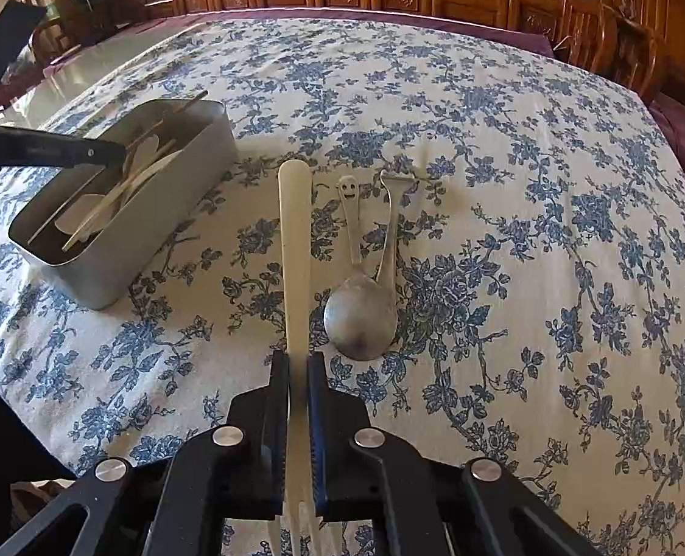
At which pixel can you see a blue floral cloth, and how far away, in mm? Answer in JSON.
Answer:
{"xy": [543, 225], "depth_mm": 276}

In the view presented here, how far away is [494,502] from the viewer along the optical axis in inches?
2.38

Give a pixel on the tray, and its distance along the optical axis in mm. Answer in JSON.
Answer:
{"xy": [154, 239], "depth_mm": 257}

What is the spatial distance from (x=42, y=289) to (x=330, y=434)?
30.0 cm

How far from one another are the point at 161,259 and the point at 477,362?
23.3 centimetres

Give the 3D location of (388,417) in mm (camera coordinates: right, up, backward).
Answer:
(26, -75, -192)

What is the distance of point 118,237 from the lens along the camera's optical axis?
0.220 m

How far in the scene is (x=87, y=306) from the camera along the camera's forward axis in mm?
228

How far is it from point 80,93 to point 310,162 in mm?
559

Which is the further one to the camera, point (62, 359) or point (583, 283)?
point (583, 283)

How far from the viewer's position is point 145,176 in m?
0.289

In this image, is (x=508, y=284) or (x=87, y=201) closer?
(x=508, y=284)

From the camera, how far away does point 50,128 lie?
439 mm

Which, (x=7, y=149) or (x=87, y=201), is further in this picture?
(x=87, y=201)

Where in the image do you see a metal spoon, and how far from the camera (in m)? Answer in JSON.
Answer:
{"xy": [360, 311], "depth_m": 0.220}

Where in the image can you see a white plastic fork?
(293, 225)

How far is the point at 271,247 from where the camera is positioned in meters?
0.266

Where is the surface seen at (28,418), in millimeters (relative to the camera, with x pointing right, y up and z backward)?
(-212, -100, -178)

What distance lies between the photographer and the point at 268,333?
0.735 ft

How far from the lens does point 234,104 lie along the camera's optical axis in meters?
0.406

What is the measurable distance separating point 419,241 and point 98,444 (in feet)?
0.832
